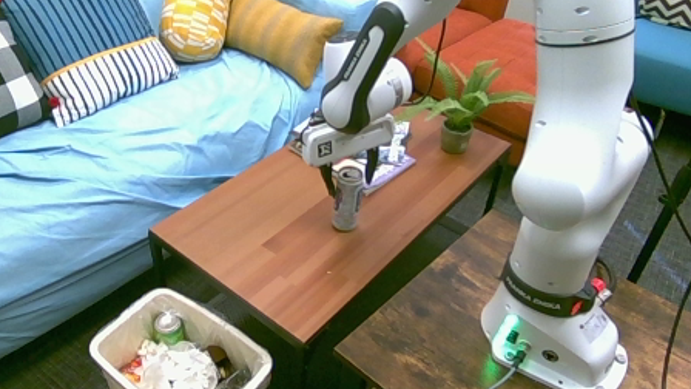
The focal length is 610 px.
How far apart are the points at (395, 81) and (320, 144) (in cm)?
21.1
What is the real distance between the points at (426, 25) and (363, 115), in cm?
18.0
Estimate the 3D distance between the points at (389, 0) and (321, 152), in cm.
37.8
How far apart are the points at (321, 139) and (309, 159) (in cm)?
4.8
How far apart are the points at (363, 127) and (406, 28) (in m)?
0.193
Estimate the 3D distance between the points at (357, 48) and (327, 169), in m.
0.342
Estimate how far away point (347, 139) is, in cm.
122.4
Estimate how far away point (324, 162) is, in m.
1.229
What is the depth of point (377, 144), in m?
1.260
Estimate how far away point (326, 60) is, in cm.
113.2
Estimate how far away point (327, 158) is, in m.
1.225
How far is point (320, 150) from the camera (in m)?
1.209
